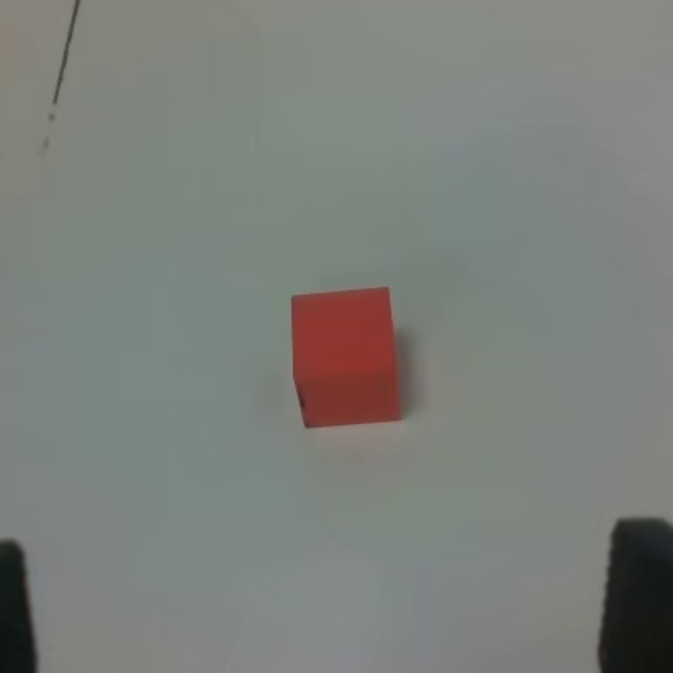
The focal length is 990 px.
The forward distance from the fingertips along the approach axis to the red cube at [344, 357] is 23.4cm.
The left-right offset of the red cube at [344, 357] with respect to the end effector is 3.1cm to the right.
